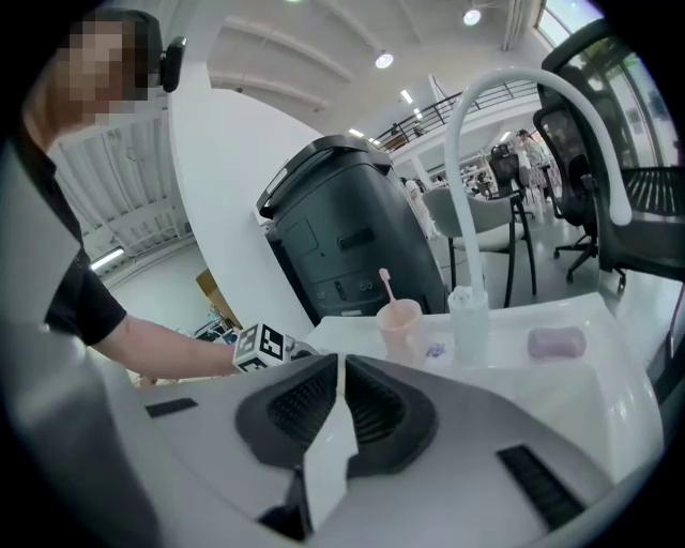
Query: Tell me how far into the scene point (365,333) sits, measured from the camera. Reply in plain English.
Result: Looks like 398mm.
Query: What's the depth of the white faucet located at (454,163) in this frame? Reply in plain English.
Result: The white faucet located at (454,163) sits about 128mm away.
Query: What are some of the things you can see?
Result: Pink cup, toothbrush, white sink and faucet, chairs
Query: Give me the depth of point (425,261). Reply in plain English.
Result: Close to 600mm.
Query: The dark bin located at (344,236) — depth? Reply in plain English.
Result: It's about 517mm away.
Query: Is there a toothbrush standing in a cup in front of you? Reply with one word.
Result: Yes
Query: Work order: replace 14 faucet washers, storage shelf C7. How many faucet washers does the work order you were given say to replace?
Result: The work order says to replace 14 faucet washers.
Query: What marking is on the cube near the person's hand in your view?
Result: Black-and-white square marker patterns
